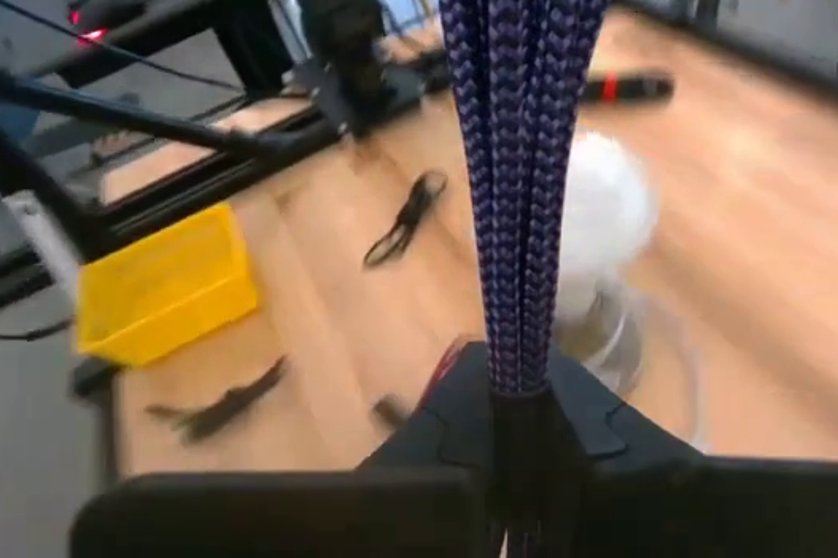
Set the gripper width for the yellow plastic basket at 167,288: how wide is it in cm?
15.5

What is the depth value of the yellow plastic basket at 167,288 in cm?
52.2

